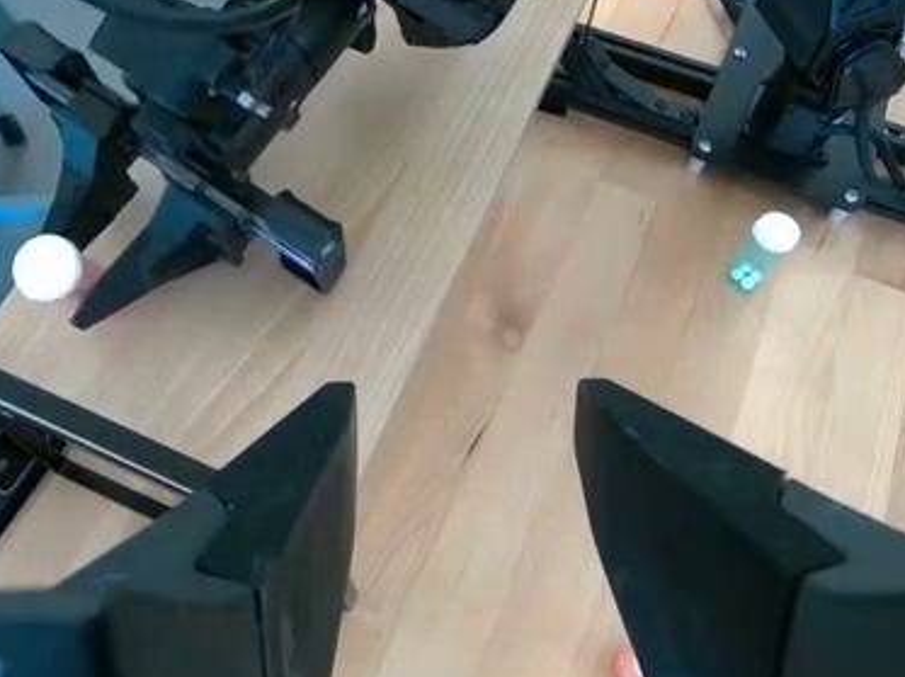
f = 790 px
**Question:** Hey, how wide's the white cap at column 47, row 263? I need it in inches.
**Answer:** Around 1.1 in

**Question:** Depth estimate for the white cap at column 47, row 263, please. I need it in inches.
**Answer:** Around 12.9 in

